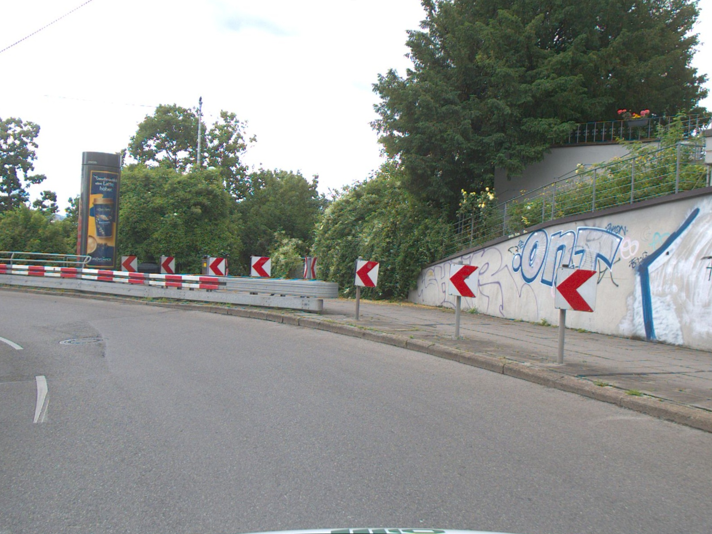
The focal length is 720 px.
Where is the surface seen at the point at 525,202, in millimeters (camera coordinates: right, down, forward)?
(3961, -1444, 16841)

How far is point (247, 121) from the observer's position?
4634cm

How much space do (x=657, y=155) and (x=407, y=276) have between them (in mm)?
8077

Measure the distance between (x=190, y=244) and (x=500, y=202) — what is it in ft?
56.7

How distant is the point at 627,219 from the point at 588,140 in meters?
9.65

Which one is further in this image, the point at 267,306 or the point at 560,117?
the point at 560,117

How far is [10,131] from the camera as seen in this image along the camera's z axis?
3822cm

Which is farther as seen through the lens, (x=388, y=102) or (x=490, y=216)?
(x=388, y=102)

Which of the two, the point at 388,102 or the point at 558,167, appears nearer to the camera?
the point at 558,167

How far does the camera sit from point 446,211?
23.0m

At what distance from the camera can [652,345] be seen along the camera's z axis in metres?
12.2

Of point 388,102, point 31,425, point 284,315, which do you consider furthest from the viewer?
point 388,102

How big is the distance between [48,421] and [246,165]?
138ft

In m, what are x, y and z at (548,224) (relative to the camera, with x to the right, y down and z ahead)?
(4.12, -0.87, 15.44)

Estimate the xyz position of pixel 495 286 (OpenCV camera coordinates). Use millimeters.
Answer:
(3317, 442, 17138)

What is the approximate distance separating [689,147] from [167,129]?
35576 millimetres

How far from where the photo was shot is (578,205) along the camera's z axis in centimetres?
1540

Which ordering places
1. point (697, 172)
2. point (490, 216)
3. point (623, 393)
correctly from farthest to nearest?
point (490, 216) > point (697, 172) > point (623, 393)

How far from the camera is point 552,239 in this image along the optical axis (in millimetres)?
15302

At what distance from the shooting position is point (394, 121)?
20.9 m

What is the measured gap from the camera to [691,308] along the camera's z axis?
1171cm

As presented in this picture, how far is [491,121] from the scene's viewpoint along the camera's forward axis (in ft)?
63.2

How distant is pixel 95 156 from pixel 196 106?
1772 centimetres
